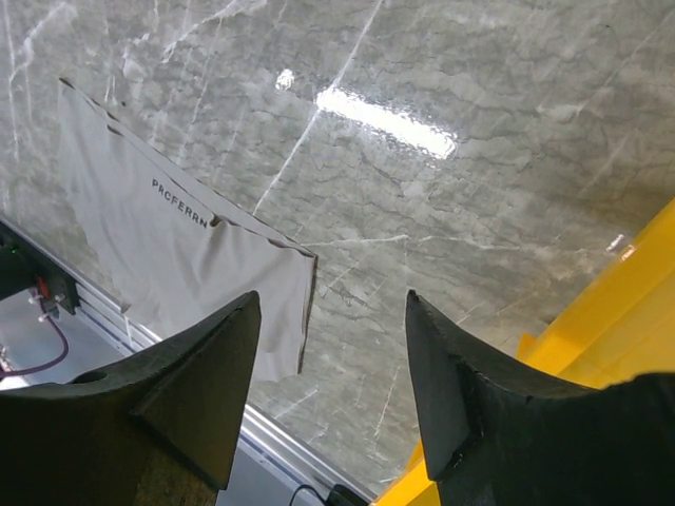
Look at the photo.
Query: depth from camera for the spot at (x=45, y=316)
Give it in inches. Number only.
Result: 25.2
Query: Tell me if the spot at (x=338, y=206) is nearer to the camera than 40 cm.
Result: yes
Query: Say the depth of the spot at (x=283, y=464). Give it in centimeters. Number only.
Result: 44.9
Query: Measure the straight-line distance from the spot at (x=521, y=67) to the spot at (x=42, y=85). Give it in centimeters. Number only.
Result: 40.4
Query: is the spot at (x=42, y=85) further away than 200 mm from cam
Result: yes
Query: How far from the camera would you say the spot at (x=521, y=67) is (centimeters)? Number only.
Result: 17.1
